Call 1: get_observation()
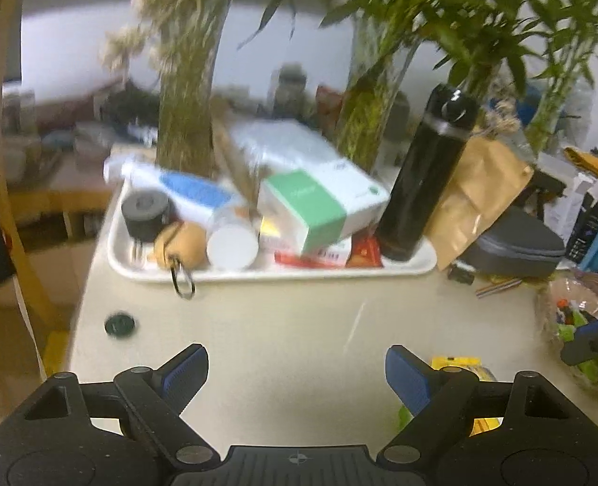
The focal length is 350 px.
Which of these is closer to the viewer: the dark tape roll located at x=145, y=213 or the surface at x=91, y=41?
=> The dark tape roll located at x=145, y=213.
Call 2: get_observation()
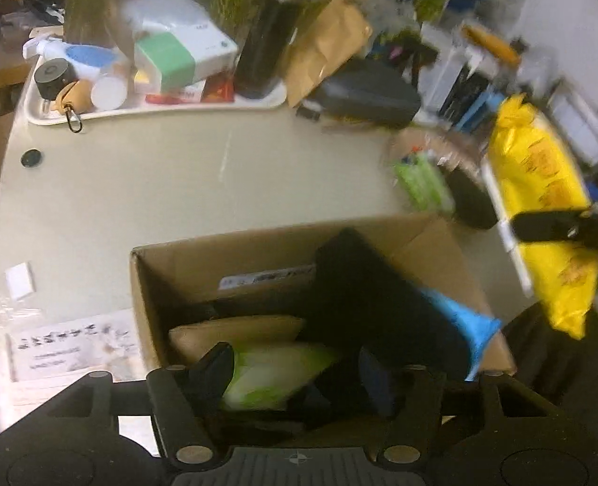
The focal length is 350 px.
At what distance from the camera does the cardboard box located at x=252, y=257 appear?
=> About 9.1 in.
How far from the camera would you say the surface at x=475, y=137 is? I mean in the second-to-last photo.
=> About 18.2 in.
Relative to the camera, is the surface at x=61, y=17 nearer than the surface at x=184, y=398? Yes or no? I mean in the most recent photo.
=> No.
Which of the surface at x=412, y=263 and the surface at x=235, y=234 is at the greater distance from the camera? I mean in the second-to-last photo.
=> The surface at x=412, y=263.
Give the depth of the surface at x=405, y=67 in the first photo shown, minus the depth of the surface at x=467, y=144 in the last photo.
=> -6.6 in.
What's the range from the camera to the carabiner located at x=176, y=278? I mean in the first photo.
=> About 12.8 in.
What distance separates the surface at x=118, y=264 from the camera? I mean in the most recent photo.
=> About 13.0 in.
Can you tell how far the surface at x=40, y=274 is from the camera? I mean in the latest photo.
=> About 11.5 in.
